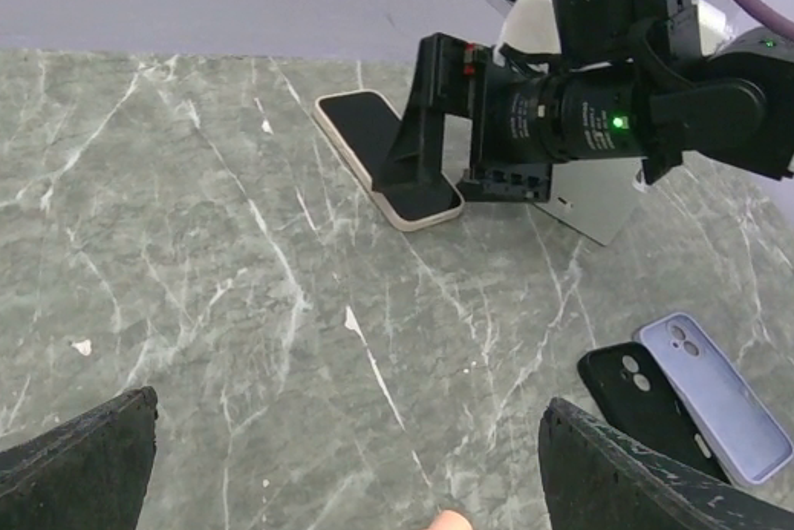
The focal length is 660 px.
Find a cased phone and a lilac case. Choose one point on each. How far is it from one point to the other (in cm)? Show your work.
Cased phone: pixel (358, 120), depth ≈ 58.0 cm
Lilac case: pixel (745, 437), depth ≈ 54.4 cm
Offset in the image plane ≈ 42.2 cm
Depth offset = 58.0 − 54.4 = 3.6 cm
Straight-line distance = √(offset in the image plane² + depth offset²) = √(42.2² + 3.6²) = 42.4 cm
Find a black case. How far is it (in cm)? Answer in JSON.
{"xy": [647, 414], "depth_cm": 52.0}
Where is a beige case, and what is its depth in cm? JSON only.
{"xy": [400, 222], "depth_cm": 53.3}
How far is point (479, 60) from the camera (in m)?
0.44
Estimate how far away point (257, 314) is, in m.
0.45
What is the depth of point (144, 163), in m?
0.48
